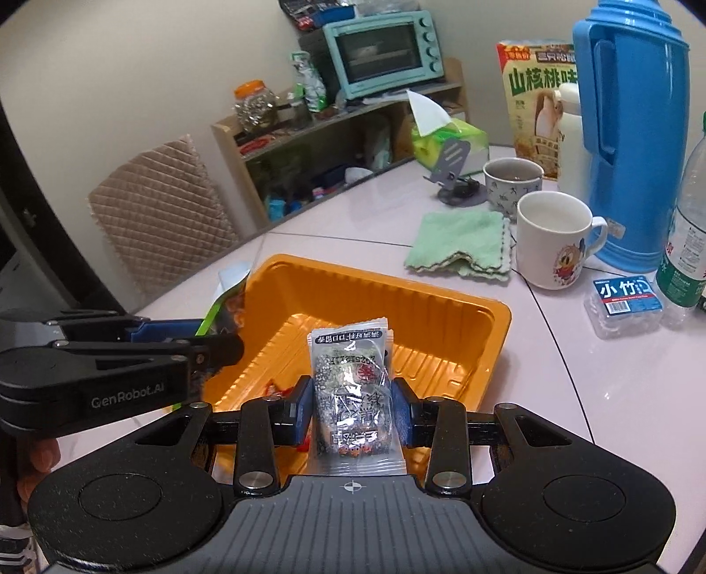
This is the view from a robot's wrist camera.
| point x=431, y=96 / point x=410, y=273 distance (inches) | 42.4 |
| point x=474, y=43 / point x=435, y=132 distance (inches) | 30.1 |
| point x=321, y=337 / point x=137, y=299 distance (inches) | 58.6 |
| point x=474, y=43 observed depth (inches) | 33.0 |
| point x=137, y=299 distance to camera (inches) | 50.5 |
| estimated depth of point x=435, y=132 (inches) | 20.0 |
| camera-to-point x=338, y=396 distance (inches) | 5.2 |
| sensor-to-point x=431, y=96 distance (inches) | 43.1 |
